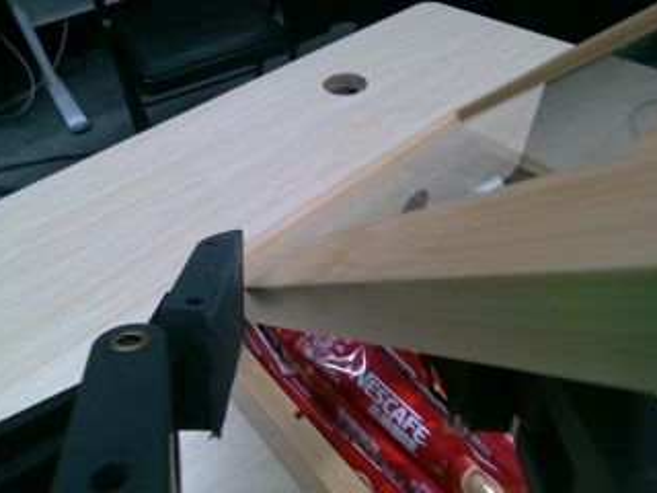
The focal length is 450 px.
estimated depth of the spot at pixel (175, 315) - 74mm.
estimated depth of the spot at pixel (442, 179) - 282mm.
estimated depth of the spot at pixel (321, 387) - 201mm.
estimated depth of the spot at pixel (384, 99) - 485mm.
